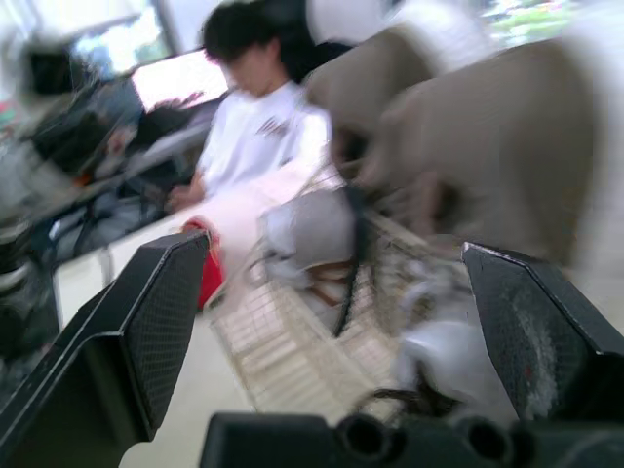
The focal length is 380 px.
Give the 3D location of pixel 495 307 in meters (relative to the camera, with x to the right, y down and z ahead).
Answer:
(0.042, 0.017, 0.086)

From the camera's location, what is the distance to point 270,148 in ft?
3.342

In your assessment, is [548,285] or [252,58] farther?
[252,58]

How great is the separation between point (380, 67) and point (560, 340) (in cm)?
19.2

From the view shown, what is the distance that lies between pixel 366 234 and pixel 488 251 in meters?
0.169

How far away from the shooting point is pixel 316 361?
1.271 ft

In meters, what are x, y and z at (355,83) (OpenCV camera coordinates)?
(0.026, -0.090, 0.225)

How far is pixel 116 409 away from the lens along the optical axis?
0.062 meters

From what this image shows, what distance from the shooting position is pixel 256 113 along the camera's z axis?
3.350 feet

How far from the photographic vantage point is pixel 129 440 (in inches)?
2.56

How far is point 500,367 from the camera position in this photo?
8.3 centimetres

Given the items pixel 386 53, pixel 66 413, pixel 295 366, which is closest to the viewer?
pixel 66 413

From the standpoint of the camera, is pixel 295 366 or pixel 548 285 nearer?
pixel 548 285

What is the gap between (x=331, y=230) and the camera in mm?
257

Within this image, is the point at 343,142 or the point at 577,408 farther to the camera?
the point at 343,142

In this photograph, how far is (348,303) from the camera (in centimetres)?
26.0

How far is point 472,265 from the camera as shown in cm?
9.9

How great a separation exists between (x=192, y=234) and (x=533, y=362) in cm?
8.0

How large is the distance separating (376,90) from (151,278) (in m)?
0.191

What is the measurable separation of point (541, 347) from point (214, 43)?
1.040 meters

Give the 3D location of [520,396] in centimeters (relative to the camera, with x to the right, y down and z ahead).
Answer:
(4.2, 3.3, 7.6)

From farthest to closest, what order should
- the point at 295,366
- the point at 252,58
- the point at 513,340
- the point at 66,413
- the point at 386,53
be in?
the point at 252,58 > the point at 295,366 > the point at 386,53 > the point at 513,340 > the point at 66,413
